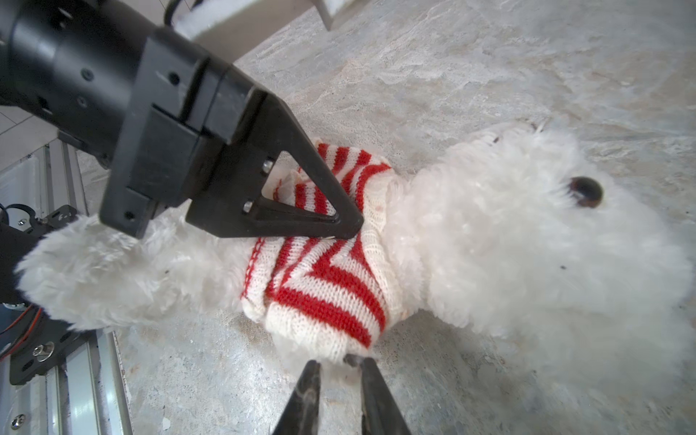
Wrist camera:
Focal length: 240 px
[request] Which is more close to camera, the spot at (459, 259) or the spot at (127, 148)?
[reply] Closer: the spot at (127, 148)
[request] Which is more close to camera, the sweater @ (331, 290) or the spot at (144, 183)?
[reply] Closer: the spot at (144, 183)
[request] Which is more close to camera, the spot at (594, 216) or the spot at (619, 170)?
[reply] Closer: the spot at (594, 216)
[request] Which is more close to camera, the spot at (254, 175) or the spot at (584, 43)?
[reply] Closer: the spot at (254, 175)
